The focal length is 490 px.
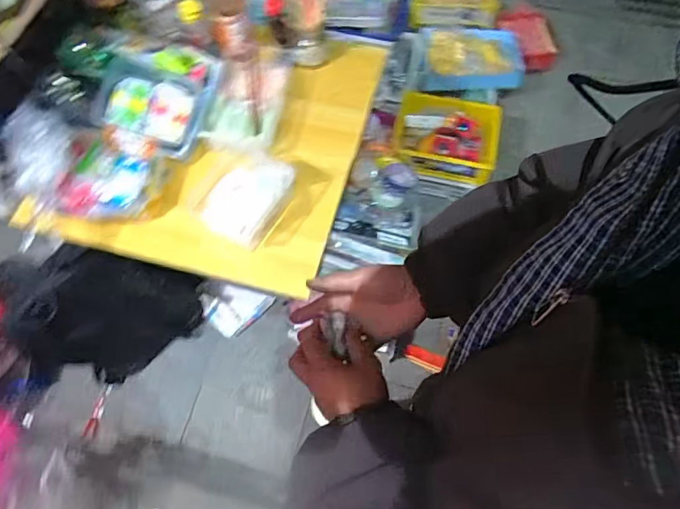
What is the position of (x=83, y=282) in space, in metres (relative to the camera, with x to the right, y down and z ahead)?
(-0.635, 0.068, 1.216)

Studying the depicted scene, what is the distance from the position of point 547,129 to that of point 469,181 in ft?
1.573

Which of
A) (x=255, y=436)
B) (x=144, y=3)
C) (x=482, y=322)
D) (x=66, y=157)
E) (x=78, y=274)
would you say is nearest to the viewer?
(x=482, y=322)

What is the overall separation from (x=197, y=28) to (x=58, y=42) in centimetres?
26.2

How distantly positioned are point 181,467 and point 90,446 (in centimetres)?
24.1

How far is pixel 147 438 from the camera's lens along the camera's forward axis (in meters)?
1.286

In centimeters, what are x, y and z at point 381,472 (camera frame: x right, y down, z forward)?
(3.3, 17.4, 39.3)

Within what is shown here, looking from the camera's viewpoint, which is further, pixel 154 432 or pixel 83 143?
pixel 154 432

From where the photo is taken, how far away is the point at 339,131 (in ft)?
3.251

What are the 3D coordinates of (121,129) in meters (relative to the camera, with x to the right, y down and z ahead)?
(-0.397, -0.227, 0.893)

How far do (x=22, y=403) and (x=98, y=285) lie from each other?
13.57 inches

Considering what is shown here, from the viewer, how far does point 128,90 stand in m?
0.887

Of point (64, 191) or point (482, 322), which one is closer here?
point (482, 322)

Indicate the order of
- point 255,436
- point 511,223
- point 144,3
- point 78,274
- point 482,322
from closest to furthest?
1. point 482,322
2. point 511,223
3. point 144,3
4. point 78,274
5. point 255,436

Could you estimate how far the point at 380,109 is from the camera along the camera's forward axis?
4.827ft

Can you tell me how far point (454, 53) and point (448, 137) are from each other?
1.107 feet

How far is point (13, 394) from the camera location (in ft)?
3.975

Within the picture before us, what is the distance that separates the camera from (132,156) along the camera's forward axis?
914 millimetres

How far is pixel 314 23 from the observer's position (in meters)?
0.966

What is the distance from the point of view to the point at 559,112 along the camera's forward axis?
5.260ft

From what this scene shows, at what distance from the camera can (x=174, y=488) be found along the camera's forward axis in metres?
1.129

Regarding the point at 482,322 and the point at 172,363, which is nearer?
the point at 482,322

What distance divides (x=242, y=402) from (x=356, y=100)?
848 millimetres
